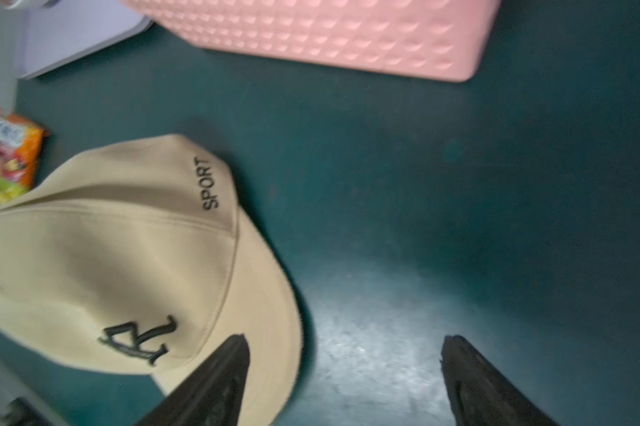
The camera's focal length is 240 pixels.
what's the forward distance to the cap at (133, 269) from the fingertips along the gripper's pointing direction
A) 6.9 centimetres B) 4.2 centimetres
A
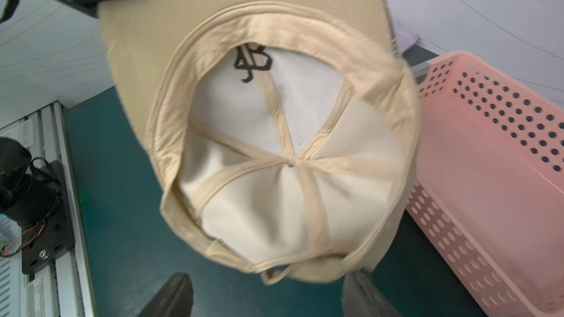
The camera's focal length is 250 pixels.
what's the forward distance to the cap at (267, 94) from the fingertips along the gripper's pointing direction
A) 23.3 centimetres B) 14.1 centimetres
B
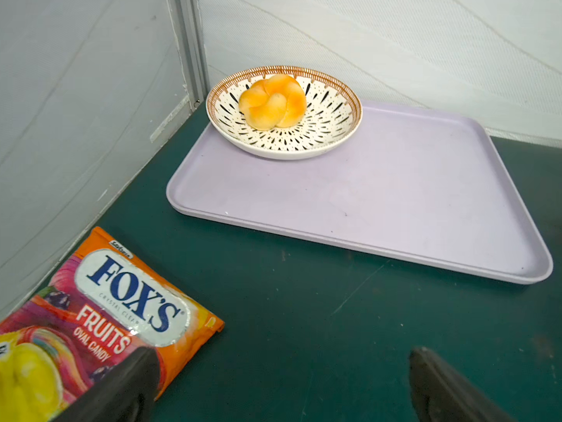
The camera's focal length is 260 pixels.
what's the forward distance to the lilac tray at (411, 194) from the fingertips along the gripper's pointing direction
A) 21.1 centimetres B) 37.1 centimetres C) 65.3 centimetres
A
